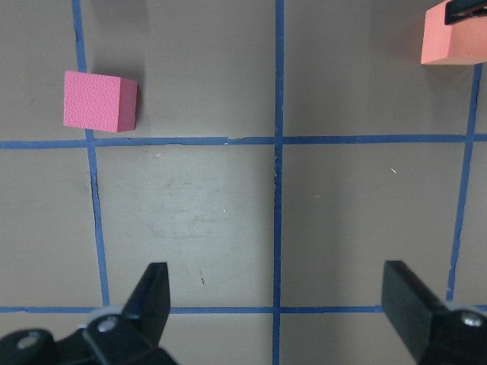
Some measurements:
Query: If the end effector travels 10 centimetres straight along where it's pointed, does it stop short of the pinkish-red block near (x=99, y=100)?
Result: Yes
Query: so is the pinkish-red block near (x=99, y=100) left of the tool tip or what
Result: Yes
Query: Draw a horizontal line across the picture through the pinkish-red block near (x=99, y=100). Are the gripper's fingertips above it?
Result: No
